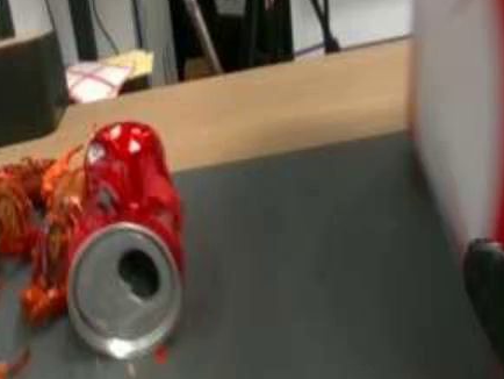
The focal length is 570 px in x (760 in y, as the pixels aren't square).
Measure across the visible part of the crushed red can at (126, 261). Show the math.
True size ≈ 13.3 cm
Opposite edges: (122, 357), (132, 124)
Size in the image = √((132 - 122)² + (357 - 124)²) = 233 px
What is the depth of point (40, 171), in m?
0.439
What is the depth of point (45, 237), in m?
0.341
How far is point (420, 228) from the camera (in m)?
0.315
